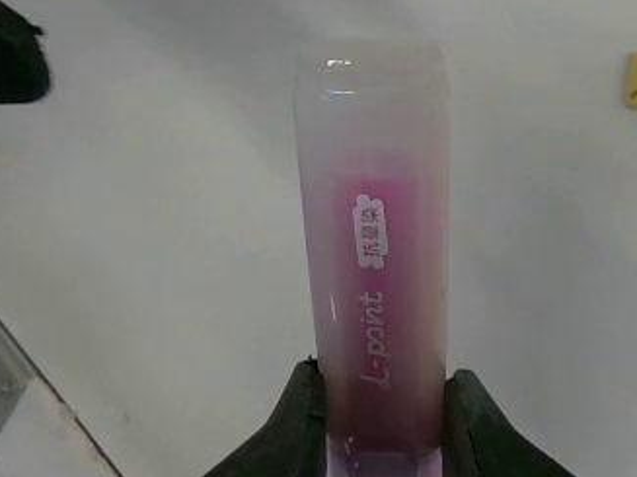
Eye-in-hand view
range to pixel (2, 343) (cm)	52.1
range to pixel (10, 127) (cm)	52.4
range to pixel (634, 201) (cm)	31.7
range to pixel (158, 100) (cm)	45.8
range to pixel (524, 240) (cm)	34.2
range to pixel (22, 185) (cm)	51.8
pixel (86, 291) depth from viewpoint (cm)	48.7
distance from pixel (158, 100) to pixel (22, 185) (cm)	12.4
